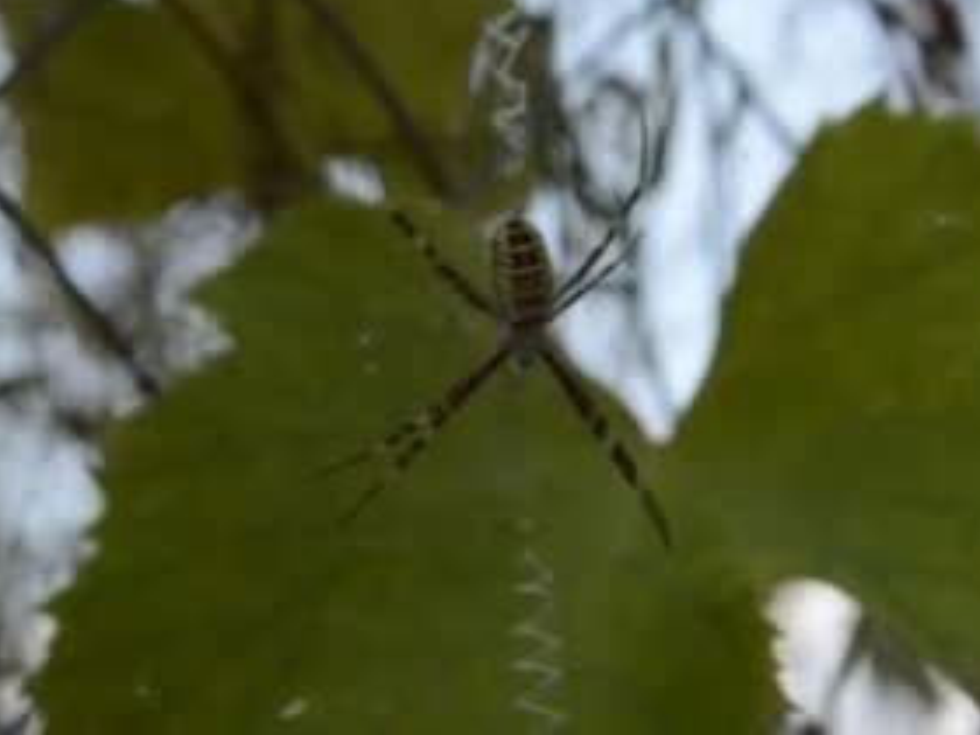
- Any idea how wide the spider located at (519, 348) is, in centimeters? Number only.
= 3.5
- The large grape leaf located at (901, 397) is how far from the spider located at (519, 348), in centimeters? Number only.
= 5.5
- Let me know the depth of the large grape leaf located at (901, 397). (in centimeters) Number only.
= 42.9
